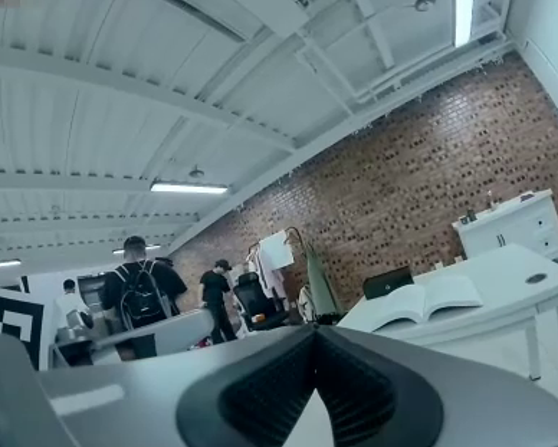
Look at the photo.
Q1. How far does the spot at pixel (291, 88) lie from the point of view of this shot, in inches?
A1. About 88.9 in.

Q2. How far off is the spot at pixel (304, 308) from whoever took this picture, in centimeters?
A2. About 272.5 cm.

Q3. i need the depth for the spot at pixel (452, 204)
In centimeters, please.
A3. About 196.7 cm.

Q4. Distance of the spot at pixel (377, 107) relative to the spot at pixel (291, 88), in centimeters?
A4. About 112.1 cm.

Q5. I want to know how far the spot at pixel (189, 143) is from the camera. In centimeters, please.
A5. About 268.5 cm.

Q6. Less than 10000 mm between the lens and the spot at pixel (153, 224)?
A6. Yes.

